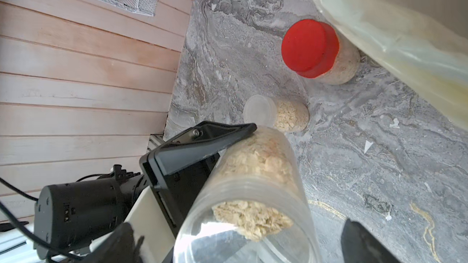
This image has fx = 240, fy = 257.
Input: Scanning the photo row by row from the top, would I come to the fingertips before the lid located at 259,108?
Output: No
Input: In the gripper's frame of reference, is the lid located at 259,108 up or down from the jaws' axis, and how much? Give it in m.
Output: 0.092 m down
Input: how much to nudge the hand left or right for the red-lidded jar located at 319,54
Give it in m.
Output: 0.093 m to the right
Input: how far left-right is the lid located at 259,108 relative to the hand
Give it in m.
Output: 0.024 m to the right
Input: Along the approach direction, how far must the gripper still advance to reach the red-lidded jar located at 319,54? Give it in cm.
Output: About 22.8 cm
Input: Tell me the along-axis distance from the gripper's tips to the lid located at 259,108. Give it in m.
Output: About 0.264 m
